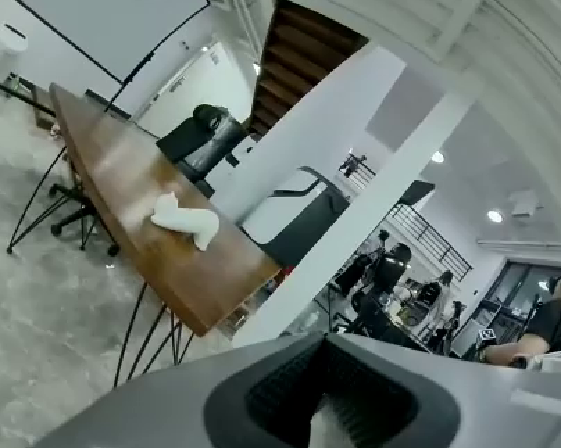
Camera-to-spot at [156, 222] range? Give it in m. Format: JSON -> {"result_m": 0.4}
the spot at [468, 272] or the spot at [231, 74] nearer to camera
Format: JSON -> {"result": "spot at [231, 74]"}
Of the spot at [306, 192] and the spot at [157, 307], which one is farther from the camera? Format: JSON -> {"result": "spot at [306, 192]"}
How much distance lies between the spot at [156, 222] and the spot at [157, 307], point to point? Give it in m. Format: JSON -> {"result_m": 1.1}
